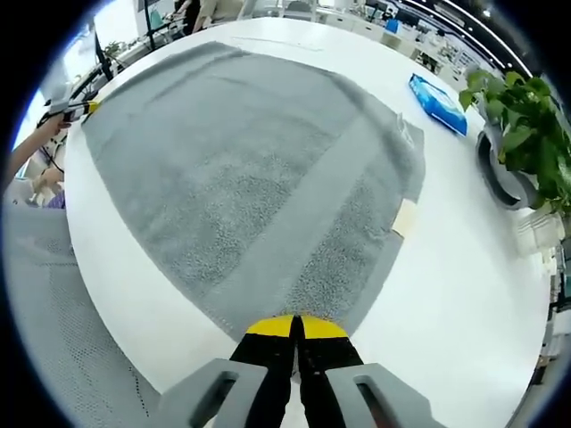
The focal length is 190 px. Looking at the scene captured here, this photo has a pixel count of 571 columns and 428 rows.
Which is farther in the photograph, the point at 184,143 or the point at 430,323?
the point at 184,143

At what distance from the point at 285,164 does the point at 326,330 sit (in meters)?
0.128

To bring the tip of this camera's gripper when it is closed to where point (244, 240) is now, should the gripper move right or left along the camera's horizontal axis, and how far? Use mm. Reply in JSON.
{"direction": "left", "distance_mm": 46}

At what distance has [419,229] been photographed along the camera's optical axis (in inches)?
5.99

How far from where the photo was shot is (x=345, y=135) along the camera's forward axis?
175mm

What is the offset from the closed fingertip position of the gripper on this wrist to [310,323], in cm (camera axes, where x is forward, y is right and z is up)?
(-3.5, -0.3, 0.5)

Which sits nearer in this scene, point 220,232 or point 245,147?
point 220,232

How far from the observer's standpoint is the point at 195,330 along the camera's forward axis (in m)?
0.107

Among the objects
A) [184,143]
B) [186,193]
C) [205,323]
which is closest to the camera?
[205,323]

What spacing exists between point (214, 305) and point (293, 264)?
63 mm

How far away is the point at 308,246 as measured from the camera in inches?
5.26

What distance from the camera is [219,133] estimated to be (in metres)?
0.166

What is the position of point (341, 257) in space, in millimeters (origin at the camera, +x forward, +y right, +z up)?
(133, 35, -20)

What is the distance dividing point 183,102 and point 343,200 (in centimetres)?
24.7

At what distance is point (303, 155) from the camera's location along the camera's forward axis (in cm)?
15.9

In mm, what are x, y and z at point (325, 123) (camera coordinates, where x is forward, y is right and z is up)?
(178, 34, 114)

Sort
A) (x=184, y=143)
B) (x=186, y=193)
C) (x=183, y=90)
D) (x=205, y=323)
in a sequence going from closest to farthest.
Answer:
(x=205, y=323), (x=186, y=193), (x=184, y=143), (x=183, y=90)

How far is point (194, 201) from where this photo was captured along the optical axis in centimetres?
13.5

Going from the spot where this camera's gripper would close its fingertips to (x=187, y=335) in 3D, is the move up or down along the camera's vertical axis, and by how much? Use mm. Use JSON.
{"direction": "down", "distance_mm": 21}

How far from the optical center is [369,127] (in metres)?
0.178

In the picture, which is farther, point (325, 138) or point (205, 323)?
point (325, 138)

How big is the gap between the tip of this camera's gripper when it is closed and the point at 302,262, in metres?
0.033

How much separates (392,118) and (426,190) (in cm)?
9.8

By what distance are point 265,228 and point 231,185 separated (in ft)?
0.148

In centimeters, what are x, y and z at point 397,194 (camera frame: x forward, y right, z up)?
(15.9, 9.9, 3.3)

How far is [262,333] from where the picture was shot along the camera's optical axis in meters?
0.084

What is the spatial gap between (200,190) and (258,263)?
0.077m
